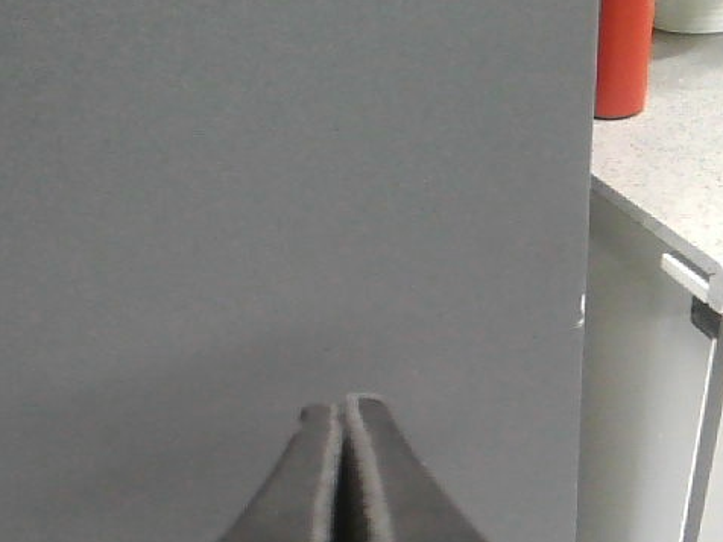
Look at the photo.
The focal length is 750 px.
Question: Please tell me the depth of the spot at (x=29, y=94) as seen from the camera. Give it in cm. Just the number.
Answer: 31.1

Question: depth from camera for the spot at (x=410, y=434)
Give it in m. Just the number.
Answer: 0.501

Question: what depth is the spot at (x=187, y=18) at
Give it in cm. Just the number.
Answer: 31.9

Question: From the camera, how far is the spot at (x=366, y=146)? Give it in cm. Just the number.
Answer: 38.3

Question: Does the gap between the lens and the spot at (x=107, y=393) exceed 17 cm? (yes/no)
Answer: yes

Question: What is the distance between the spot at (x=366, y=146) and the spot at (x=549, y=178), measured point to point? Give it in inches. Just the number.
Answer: 4.7

